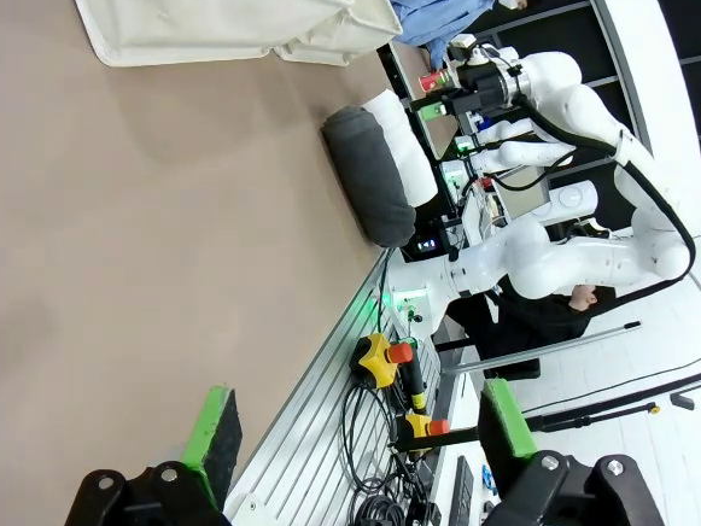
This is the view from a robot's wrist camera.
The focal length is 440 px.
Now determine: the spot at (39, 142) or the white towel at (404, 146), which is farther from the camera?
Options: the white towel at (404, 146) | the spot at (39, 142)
the white towel at (404, 146)
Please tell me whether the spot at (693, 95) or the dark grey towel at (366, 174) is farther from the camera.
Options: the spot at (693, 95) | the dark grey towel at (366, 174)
the spot at (693, 95)
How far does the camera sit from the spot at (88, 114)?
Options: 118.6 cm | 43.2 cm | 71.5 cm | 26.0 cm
26.0 cm
